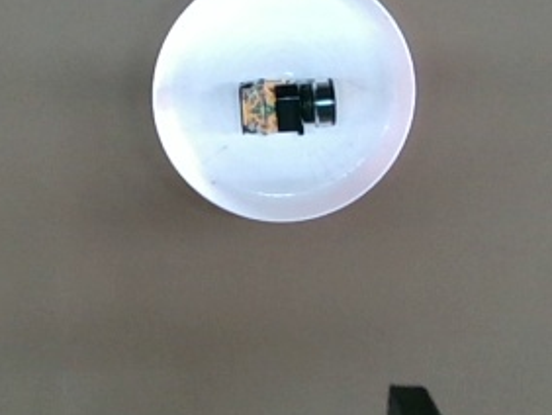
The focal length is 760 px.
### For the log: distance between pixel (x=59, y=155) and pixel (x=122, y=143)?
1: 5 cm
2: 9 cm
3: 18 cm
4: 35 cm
1

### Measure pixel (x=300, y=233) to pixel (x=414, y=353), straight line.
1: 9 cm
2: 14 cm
2

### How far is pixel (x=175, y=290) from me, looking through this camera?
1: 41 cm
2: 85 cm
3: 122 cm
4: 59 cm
4

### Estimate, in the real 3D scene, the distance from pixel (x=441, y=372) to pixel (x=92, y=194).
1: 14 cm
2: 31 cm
2

